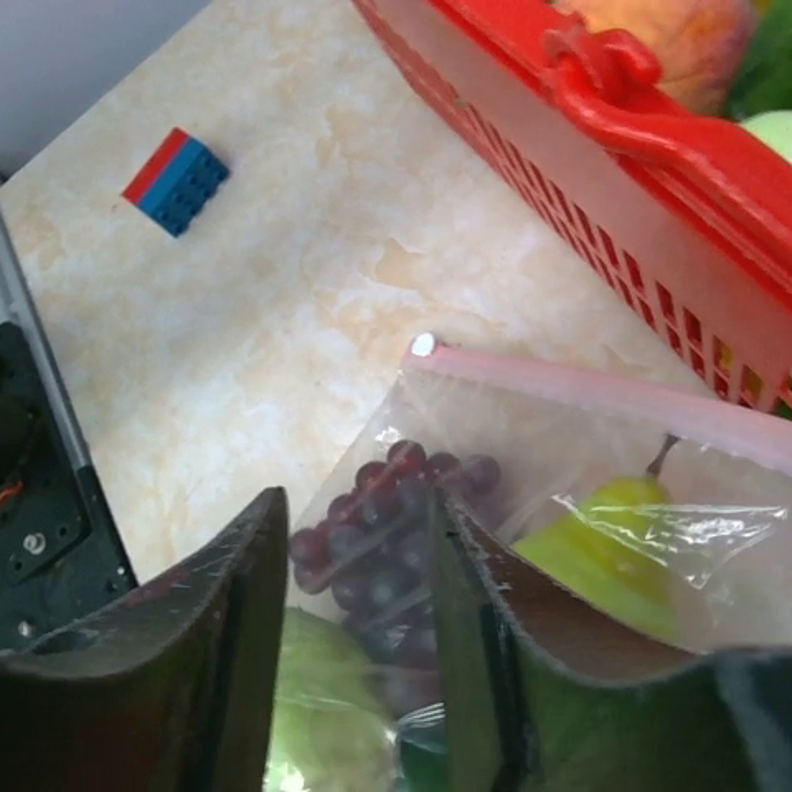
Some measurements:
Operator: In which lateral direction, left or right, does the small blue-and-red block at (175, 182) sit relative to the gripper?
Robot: I'd say left.
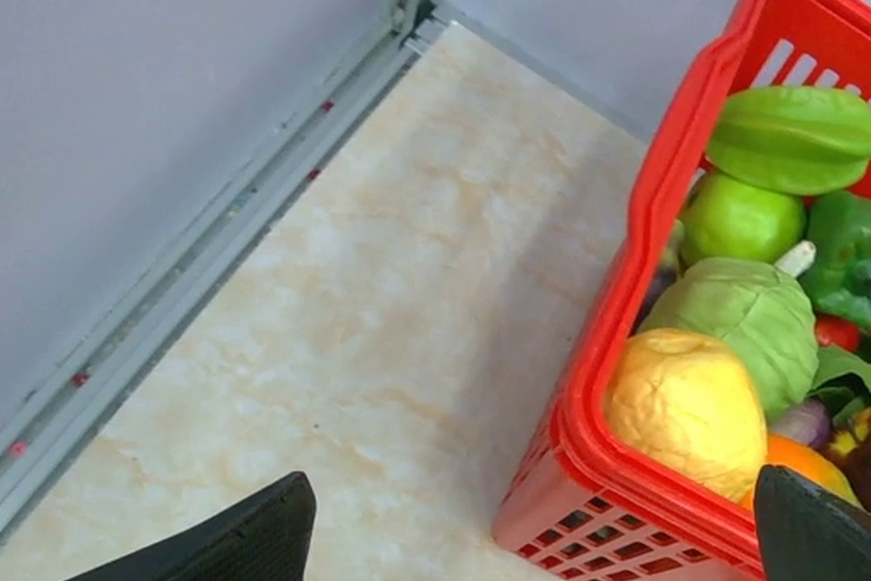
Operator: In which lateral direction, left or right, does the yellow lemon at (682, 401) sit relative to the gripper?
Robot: I'd say right.
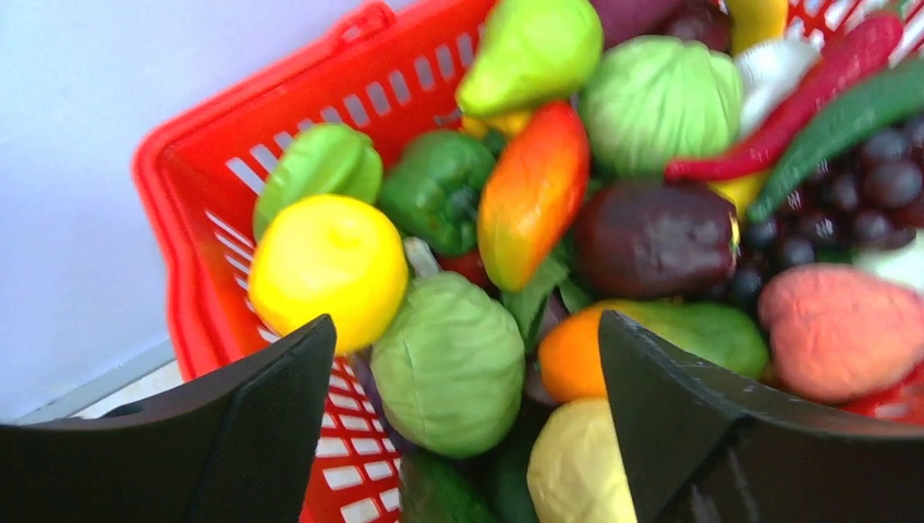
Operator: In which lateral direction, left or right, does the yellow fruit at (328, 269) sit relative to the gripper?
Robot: I'd say left.
